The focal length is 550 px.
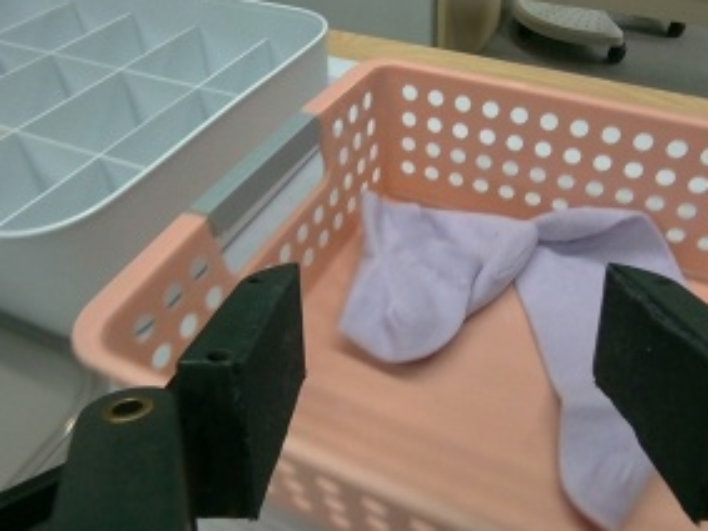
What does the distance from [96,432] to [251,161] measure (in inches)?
6.86

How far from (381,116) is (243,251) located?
11.2cm

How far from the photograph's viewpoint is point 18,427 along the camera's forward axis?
0.242m

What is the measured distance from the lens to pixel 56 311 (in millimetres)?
249

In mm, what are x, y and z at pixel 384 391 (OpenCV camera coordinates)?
(14, 55, 236)

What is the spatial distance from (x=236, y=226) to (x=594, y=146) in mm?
172

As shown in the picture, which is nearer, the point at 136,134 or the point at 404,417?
the point at 404,417

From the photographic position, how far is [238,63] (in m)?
0.361

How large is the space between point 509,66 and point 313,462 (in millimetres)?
457

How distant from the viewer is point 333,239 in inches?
11.41

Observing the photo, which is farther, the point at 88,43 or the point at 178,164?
the point at 88,43

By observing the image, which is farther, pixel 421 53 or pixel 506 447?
pixel 421 53

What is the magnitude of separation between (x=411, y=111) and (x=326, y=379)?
0.490 ft

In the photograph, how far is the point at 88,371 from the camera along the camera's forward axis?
257 mm

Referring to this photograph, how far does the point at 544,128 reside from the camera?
0.262 meters

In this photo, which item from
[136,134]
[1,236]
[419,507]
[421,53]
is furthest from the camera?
[421,53]

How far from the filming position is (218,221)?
0.209m

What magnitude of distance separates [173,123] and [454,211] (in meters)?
0.170

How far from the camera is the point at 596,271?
26.9 cm

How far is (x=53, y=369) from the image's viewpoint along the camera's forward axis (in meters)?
0.262

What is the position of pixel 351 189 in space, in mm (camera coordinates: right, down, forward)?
(-1, -41, 292)

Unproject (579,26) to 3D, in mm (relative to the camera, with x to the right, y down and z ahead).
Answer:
(718, -763, 1669)

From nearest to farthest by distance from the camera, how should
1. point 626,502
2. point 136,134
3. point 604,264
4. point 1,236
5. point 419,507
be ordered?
point 419,507 → point 626,502 → point 1,236 → point 604,264 → point 136,134
